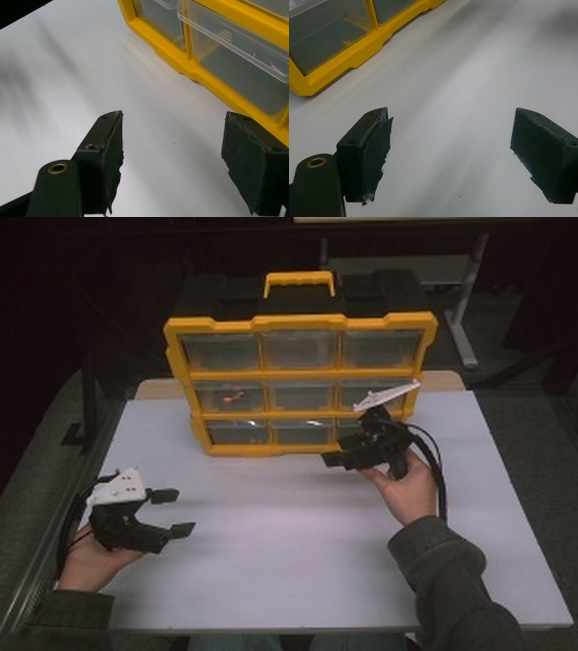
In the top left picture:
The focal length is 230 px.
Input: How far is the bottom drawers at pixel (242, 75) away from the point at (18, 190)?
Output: 26.9 cm
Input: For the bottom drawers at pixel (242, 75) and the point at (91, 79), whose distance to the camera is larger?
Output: The point at (91, 79)
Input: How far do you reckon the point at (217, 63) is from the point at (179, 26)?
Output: 5.7 cm
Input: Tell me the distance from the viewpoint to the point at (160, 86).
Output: 28.5 cm
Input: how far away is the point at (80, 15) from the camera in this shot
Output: 42.1 cm
